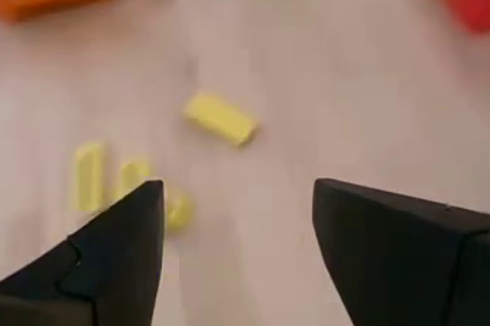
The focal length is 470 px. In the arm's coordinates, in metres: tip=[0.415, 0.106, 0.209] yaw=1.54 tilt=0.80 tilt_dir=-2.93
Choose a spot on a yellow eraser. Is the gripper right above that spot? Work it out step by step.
Yellow eraser: pixel (217, 116)
Spot straight below the gripper: (297, 282)
Offset right in the image ≈ -0.049 m
Offset up in the image ≈ 0.119 m
Image right, in the arm's axes = (cos(yaw), sin(yaw)) = (cos(1.54), sin(1.54)) = (0.031, 1.000)
Image up, in the arm's axes = (-sin(yaw), cos(yaw)) = (-1.000, 0.031)
Move = offset right × image right + offset up × image up = -0.049 × (0.031, 1.000) + 0.119 × (-1.000, 0.031) = (-0.121, -0.045) m
Goal = tip + move = (0.415, 0.106) + (-0.121, -0.045) = (0.294, 0.061) m
Length of the move = √((-0.121)² + (-0.045)²) = 0.129 m
Lined up (within 0.02 m)? 0.129 ≥ 0.02, so no
